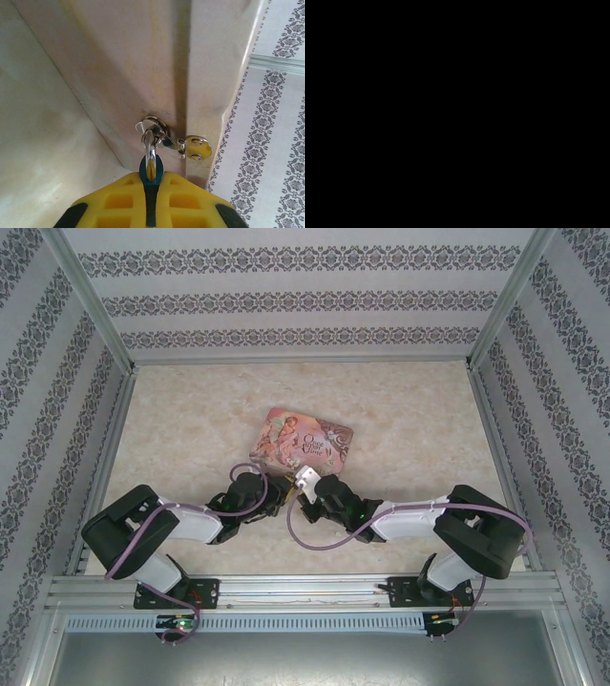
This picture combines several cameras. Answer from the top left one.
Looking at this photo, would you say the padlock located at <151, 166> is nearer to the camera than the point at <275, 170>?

Yes

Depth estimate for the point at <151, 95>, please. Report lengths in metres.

Roughly 0.079 metres

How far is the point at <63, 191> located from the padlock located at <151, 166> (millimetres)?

Roughly 78 millimetres

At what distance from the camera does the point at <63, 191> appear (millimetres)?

Roughly 125 millimetres

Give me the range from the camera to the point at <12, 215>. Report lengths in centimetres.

Roughly 9.5 centimetres

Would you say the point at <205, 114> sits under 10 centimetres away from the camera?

Yes

